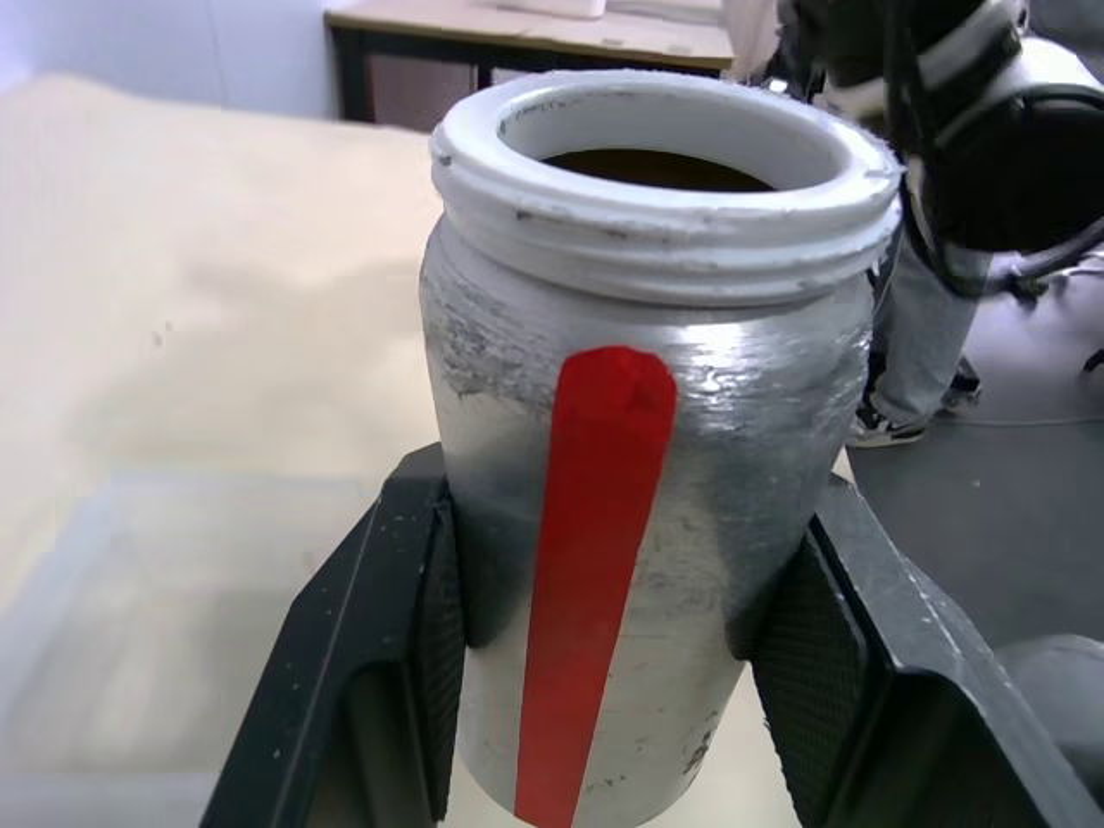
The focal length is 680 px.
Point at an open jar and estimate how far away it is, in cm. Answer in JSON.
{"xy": [649, 432], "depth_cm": 5.7}
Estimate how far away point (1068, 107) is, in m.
0.23
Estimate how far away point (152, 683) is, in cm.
19.4
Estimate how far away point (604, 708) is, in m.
0.08
